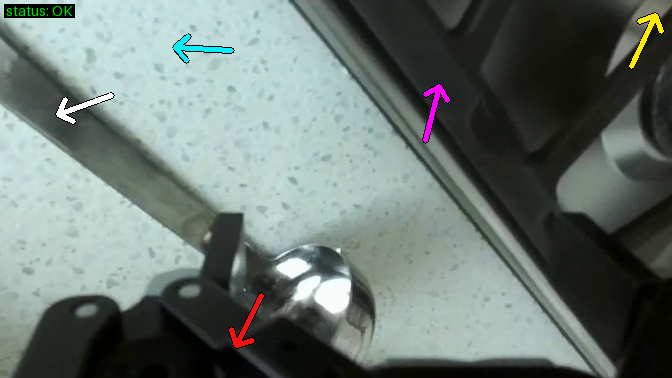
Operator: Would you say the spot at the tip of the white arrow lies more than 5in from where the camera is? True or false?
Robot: true
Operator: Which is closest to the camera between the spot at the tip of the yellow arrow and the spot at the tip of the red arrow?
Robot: The spot at the tip of the red arrow, I think.
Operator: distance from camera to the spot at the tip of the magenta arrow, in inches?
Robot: 7.2in.
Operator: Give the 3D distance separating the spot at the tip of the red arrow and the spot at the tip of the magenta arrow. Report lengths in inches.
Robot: Around 4.6in, point to point.
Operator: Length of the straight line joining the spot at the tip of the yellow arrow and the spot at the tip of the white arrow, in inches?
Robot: It comes to 11.9in.
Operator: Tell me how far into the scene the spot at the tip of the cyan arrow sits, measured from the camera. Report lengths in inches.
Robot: It's 7.0in away.
